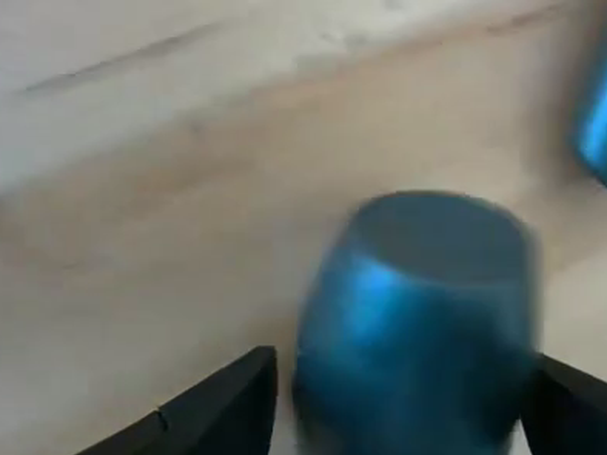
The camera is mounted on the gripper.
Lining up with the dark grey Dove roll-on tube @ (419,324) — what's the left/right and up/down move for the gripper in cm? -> right: 0.1cm and up: 2.0cm
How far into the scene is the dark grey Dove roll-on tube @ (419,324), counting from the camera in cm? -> 8.3cm
